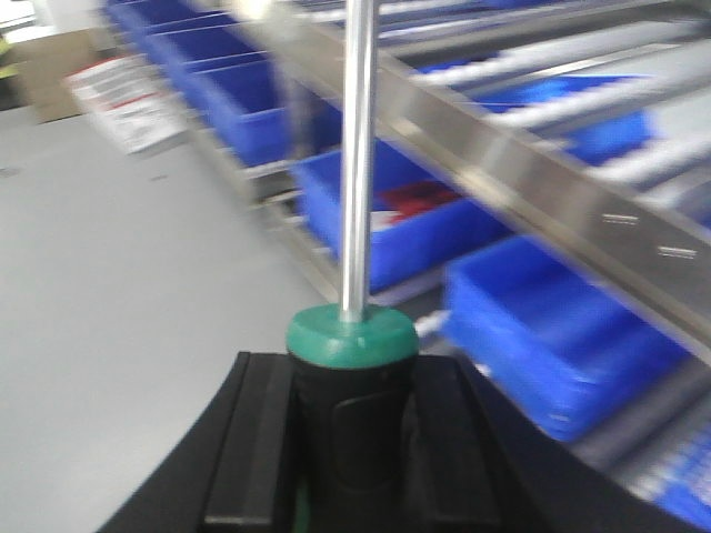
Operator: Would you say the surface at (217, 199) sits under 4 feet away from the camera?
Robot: No.
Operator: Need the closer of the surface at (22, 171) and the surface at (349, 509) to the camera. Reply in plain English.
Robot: The surface at (349, 509) is closest.
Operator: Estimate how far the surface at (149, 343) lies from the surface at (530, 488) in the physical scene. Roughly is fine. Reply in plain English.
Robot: approx 5 feet
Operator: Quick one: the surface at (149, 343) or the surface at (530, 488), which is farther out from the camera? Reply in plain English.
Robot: The surface at (149, 343), by depth.
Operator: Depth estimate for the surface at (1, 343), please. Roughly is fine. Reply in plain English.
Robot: Looks like 5 feet.
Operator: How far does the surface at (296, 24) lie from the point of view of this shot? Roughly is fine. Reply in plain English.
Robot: It's about 3 feet away.
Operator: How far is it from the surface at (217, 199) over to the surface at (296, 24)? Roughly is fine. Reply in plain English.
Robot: That's roughly 4 feet.
